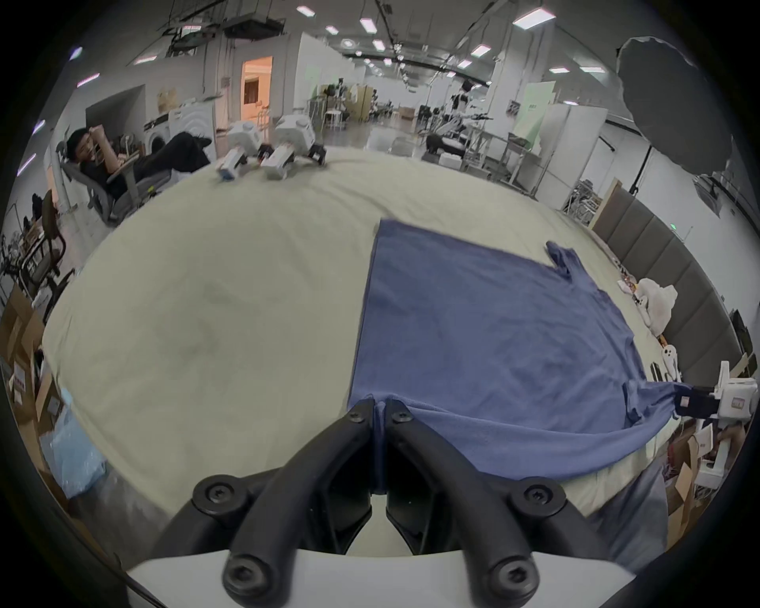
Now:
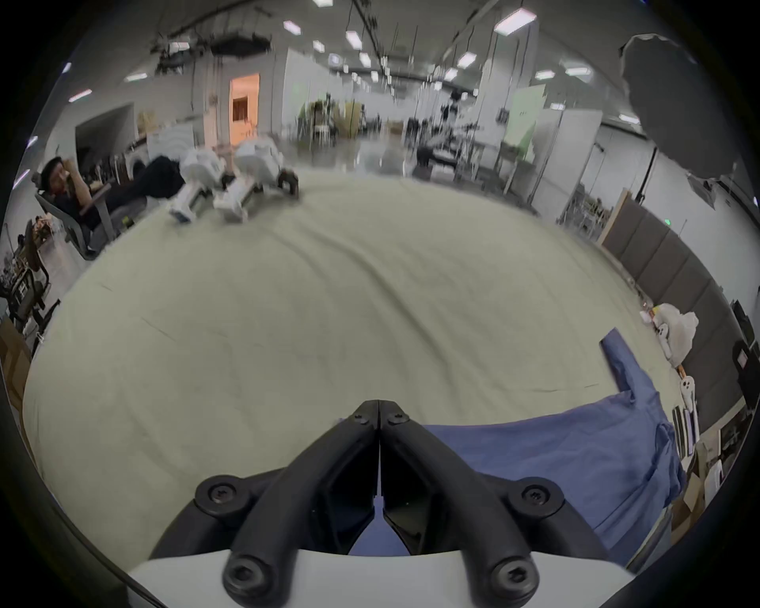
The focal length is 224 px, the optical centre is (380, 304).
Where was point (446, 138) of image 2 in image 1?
[456, 127]
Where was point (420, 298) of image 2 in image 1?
[418, 226]
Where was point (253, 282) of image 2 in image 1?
[303, 210]
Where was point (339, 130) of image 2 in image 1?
[350, 114]
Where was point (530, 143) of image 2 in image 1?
[537, 136]
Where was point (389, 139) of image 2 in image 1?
[400, 125]
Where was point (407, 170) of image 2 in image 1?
[417, 156]
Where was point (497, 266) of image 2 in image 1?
[479, 219]
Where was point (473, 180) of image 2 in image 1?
[480, 169]
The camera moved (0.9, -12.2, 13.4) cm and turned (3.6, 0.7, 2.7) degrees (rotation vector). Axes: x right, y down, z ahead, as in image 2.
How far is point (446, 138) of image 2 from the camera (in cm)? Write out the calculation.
Match in image 1: (456, 127)
Lens distortion: too large to triangulate
Depth ≈ 301.0 cm
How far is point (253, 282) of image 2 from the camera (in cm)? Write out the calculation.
Match in image 1: (303, 210)
Lens distortion: too large to triangulate
Depth ≈ 27.7 cm
